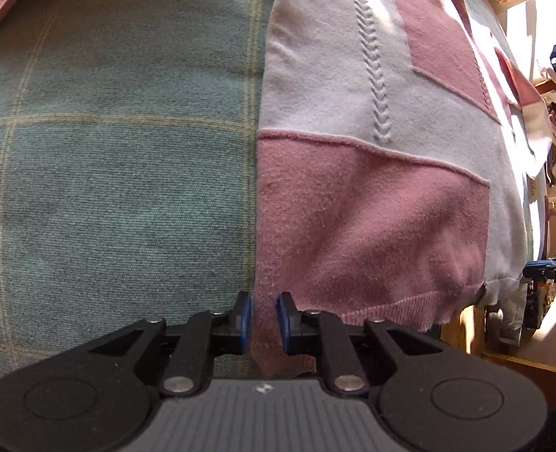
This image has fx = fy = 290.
Q1. Determine whether the sweater near (368, 209) or the green checked cloth near (111, 162) is closer to the camera.
A1. the green checked cloth

Q2. Check whether the spot at pixel (147, 120) lies at a greater depth than the spot at pixel (329, 135). Answer yes or no.
A2. no

Q3. Depth-wise, how much farther is the spot at pixel (243, 128) than the spot at pixel (413, 336)?
A3. 99 mm

Q4. I'd like the distance from the camera to the spot at pixel (129, 115).
A4. 150 mm

Q5. Distance between the sweater near (368, 209) and the green checked cloth near (111, 162) please
A5. 179 mm

Q6. Compute the depth of the spot at pixel (24, 320) in camera coordinates.
A6. 118 mm

Q7. Determine the distance from the spot at pixel (413, 336) to the spot at pixel (329, 135).
A7. 152 mm

